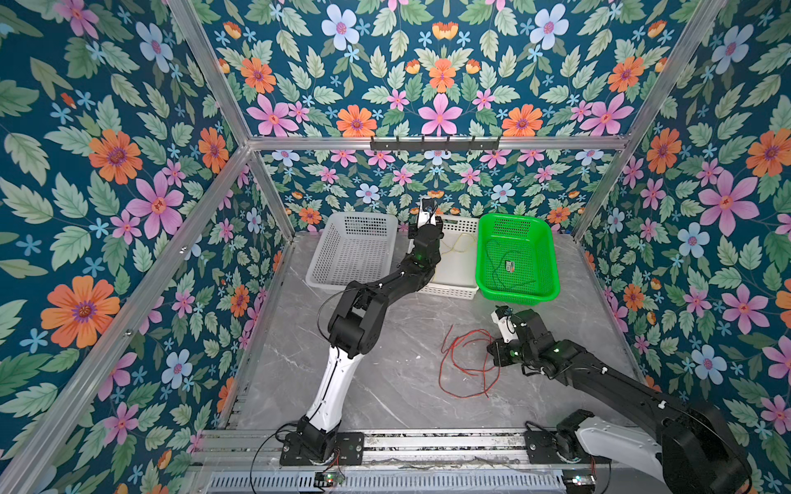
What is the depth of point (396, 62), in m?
0.780
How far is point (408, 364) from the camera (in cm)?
89.1
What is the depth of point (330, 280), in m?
1.068
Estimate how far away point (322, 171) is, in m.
1.036
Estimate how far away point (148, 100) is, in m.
0.630
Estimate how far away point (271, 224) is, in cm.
114.9
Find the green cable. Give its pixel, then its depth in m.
(495, 271), 1.094 m
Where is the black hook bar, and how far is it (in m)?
(447, 145), 0.932 m
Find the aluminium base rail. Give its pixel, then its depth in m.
(212, 450), 0.767 m
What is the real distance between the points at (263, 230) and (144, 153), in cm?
47.8
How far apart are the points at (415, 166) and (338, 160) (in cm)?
25.9
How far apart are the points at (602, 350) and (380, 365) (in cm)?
67.6
